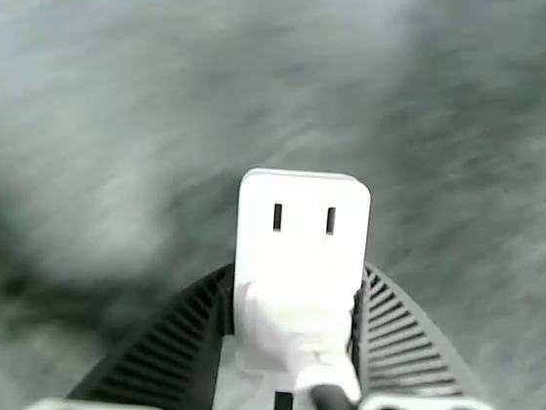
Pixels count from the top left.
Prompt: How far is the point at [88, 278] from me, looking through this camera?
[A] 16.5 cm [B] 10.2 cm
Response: A

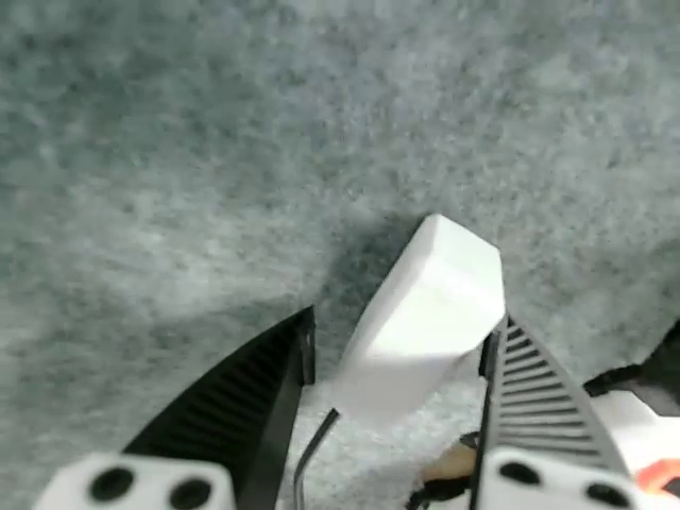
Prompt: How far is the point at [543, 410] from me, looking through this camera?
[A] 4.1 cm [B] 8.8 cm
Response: B

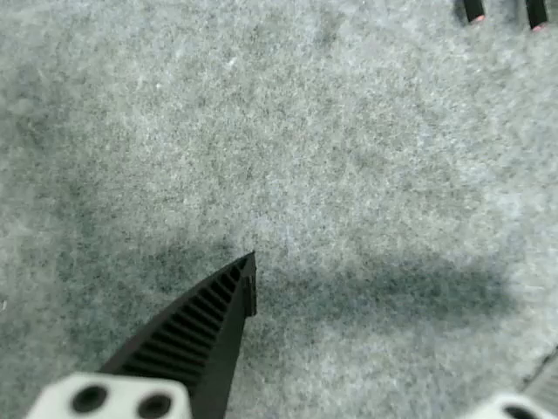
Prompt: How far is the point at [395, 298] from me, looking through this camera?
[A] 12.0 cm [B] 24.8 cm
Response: A

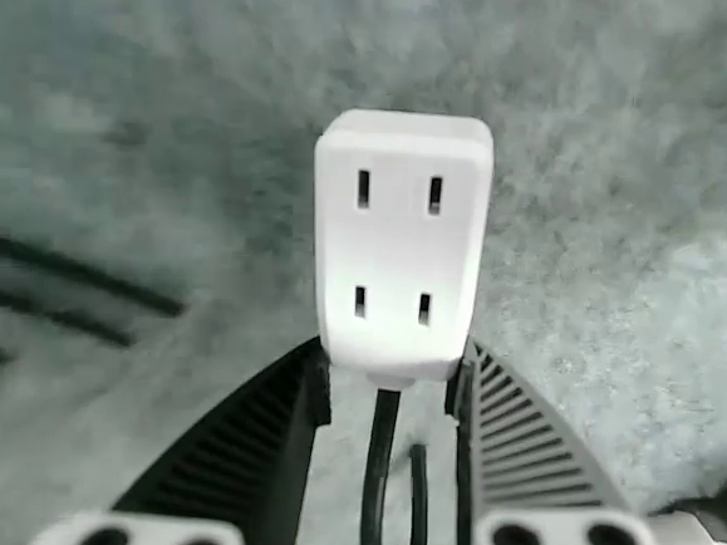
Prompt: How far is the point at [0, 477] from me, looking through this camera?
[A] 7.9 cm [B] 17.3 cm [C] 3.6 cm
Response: B

